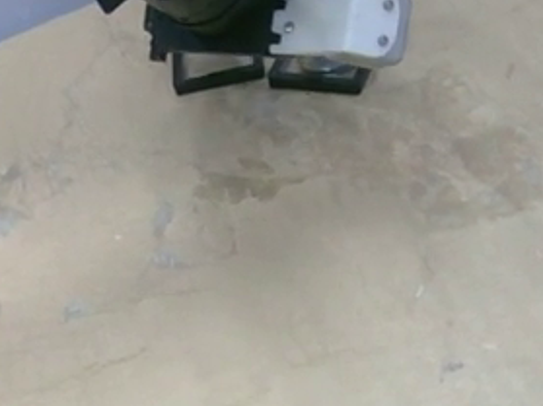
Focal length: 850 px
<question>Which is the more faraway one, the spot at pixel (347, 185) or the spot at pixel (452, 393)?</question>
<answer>spot at pixel (347, 185)</answer>
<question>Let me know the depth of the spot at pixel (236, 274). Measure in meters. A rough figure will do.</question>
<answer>0.54</answer>
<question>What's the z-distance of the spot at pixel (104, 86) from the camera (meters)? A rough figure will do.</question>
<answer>0.69</answer>
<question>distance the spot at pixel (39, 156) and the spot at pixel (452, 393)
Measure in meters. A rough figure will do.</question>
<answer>0.36</answer>
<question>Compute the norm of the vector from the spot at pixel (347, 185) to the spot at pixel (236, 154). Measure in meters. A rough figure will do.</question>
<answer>0.09</answer>
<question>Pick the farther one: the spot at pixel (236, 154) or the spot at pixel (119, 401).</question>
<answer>spot at pixel (236, 154)</answer>
